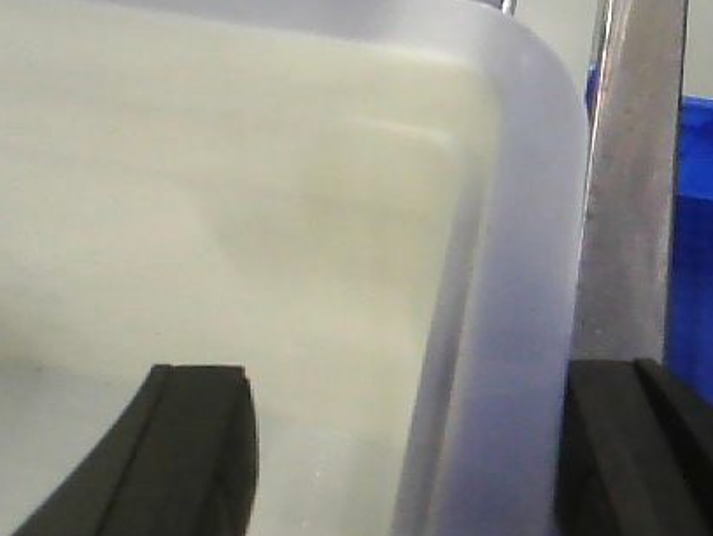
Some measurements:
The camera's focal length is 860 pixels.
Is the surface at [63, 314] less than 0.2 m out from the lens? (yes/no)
no
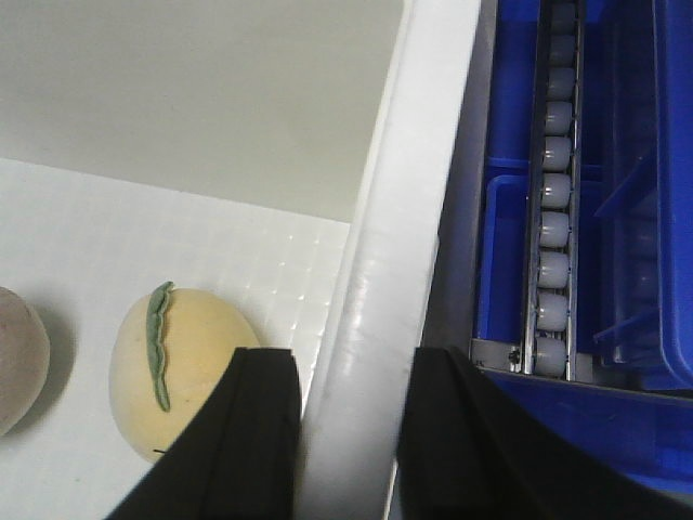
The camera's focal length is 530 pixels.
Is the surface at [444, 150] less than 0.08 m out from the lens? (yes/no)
no
